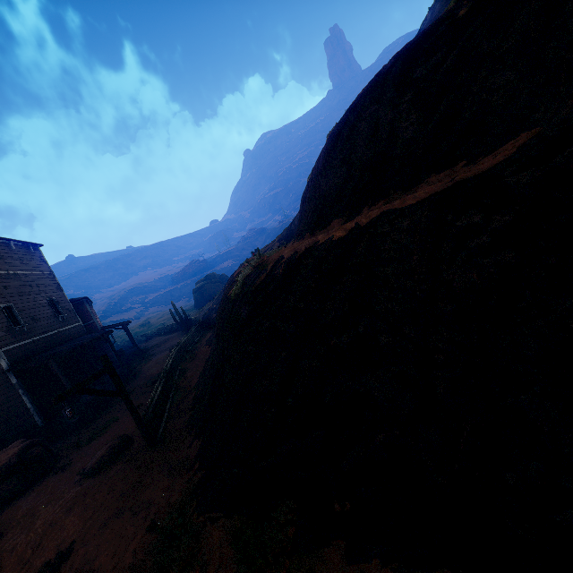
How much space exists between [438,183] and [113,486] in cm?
987

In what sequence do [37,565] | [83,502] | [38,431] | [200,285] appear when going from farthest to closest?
[200,285]
[38,431]
[83,502]
[37,565]

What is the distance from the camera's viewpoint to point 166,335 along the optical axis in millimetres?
33406

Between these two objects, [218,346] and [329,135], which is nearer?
[218,346]

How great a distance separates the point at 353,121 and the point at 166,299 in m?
79.8

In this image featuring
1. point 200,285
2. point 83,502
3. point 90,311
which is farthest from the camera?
point 200,285

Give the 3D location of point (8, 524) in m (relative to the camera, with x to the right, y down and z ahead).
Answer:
(-7.94, 6.79, 8.18)

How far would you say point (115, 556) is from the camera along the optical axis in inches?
203

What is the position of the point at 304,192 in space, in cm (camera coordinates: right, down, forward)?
(97, -500, 1517)

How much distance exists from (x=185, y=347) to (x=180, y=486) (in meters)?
13.5

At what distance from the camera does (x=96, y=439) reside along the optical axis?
37.9 feet

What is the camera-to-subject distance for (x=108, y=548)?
17.6 feet

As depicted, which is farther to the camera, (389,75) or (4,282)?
(4,282)

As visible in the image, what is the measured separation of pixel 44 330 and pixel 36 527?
12.9 meters

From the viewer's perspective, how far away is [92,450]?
417 inches

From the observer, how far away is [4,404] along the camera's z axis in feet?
43.5

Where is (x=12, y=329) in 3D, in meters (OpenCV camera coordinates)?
(-13.87, 2.16, 14.53)

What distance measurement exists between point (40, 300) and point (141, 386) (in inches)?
333

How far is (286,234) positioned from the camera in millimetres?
27766

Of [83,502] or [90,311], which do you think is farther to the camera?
[90,311]

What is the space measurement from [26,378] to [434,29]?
20168 millimetres

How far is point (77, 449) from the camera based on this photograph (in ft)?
37.2

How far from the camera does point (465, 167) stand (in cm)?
432
